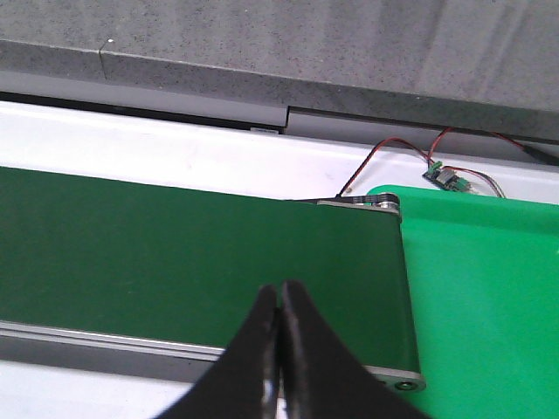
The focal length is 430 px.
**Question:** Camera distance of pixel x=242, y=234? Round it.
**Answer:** around 37 centimetres

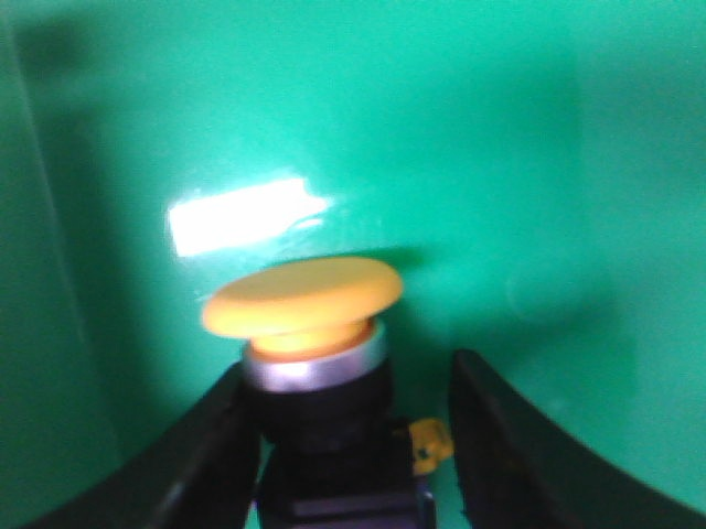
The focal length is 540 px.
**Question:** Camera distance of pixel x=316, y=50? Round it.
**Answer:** around 12 centimetres

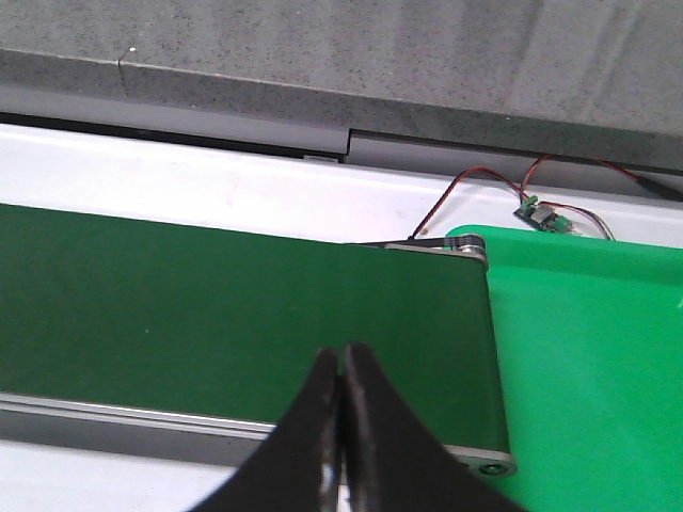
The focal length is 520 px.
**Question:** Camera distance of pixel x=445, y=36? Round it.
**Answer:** around 60 centimetres

